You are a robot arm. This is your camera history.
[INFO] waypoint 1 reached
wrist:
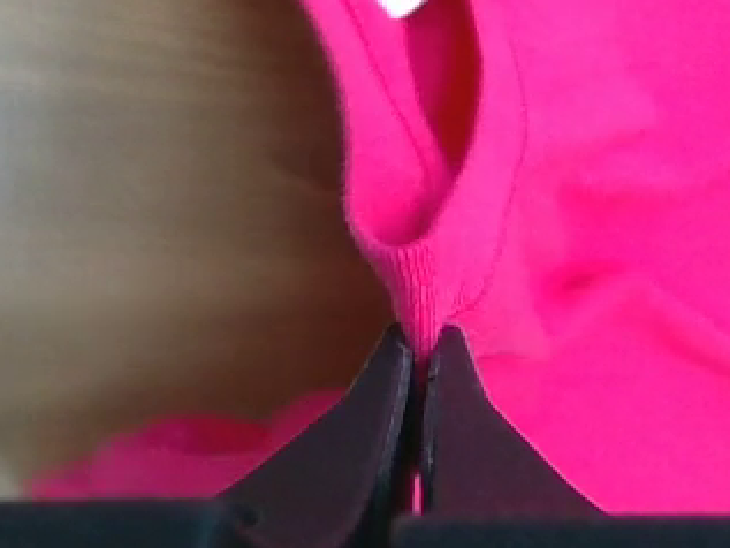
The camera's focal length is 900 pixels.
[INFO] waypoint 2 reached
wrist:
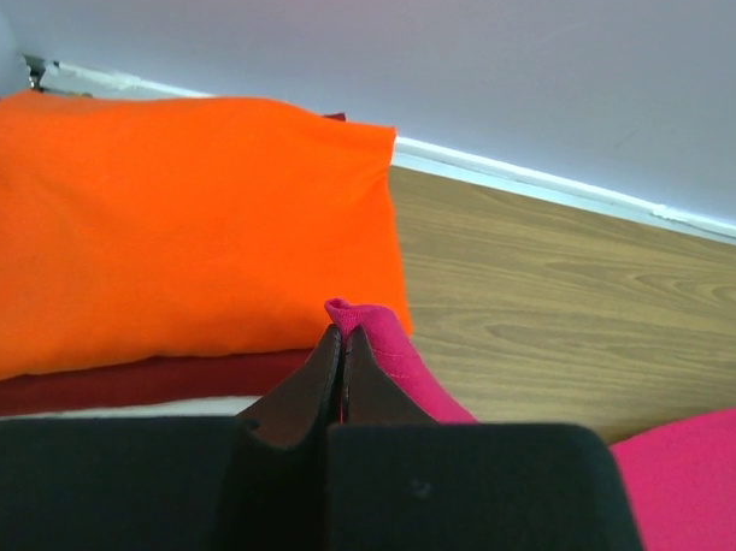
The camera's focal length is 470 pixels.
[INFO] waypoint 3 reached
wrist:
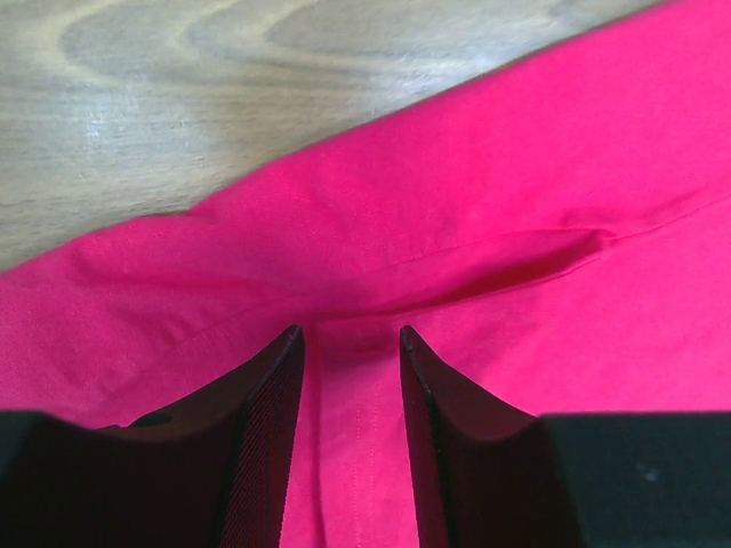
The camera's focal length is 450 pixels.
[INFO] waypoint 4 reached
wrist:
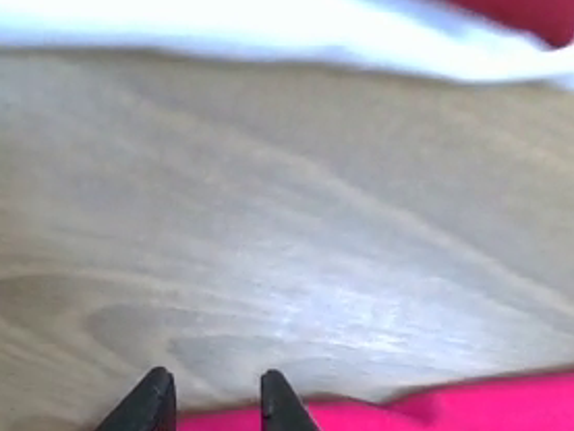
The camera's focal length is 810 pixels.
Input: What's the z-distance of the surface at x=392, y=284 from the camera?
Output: Close to 242 mm.
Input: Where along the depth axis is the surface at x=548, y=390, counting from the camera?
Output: The surface at x=548, y=390 sits about 262 mm away.
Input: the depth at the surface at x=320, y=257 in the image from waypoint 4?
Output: Looks like 233 mm.
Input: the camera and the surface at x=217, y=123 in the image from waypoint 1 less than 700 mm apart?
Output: Yes
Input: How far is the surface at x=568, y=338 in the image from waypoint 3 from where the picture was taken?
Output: About 195 mm from the camera.
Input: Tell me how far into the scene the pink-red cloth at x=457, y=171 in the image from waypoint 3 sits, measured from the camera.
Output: It's roughly 155 mm from the lens.
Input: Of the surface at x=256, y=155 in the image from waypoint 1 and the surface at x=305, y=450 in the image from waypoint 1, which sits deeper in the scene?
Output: The surface at x=256, y=155 in the image from waypoint 1 is further.
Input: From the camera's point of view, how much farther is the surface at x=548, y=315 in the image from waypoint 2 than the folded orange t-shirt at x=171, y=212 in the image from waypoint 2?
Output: 144 mm.
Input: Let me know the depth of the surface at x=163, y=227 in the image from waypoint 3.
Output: Estimated at 138 mm.
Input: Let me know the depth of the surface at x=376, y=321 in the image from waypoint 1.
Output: Close to 305 mm.
